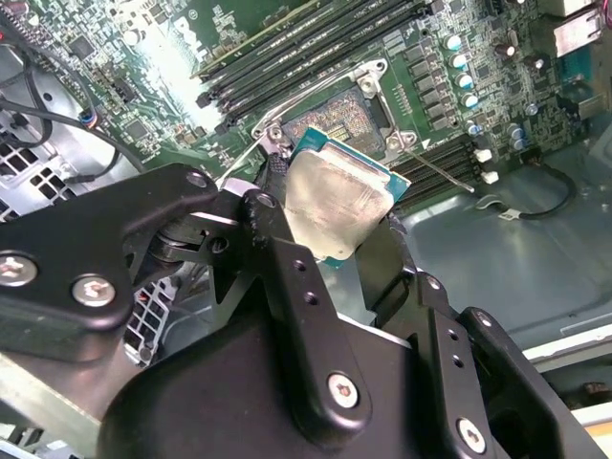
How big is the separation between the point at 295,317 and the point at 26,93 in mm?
281

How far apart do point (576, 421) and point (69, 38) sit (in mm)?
304

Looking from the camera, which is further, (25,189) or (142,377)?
(25,189)

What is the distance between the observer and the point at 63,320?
55mm

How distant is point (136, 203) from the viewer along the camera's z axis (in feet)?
0.277

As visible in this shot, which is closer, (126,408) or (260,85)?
(126,408)

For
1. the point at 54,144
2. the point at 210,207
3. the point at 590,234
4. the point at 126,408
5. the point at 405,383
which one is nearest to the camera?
the point at 126,408

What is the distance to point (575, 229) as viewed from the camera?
227mm

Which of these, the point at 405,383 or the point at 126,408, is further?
the point at 405,383

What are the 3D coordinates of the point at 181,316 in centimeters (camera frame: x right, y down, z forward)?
(-12.0, 8.7, 37.1)

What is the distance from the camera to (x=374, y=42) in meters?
0.236

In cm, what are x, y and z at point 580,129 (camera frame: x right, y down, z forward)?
(19.8, -7.0, 26.9)

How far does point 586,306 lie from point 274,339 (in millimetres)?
192

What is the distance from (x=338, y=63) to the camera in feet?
0.796

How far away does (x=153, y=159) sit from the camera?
11.12 inches

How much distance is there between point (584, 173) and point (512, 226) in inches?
2.14

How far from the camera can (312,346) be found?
6.7 cm

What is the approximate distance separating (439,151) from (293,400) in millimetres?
251

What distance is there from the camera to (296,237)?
6.18 inches

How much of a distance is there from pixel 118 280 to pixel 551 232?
0.253 meters

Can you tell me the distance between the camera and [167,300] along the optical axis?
354 mm

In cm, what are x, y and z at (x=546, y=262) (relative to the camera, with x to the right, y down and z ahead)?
(14.4, 2.1, 22.3)

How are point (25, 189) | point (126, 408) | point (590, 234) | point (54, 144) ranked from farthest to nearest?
point (54, 144), point (25, 189), point (590, 234), point (126, 408)
